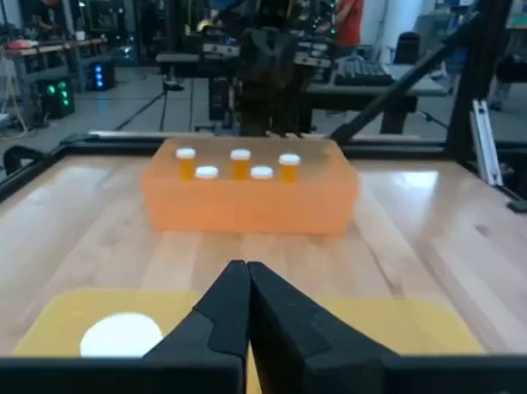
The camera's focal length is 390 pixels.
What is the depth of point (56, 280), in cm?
37.9
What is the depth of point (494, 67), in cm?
60.7
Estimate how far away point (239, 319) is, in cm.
7.1
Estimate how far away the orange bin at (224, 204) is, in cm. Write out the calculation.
Physical size ≈ 24.1 cm
Opposite edges: (142, 182), (358, 188)
Apparent size = √((358 - 142)² + (188 - 182)²) = 216 px
Distance from the camera = focal length × physical size / apparent size = 390 × 24.1 / 216 = 43.5 cm
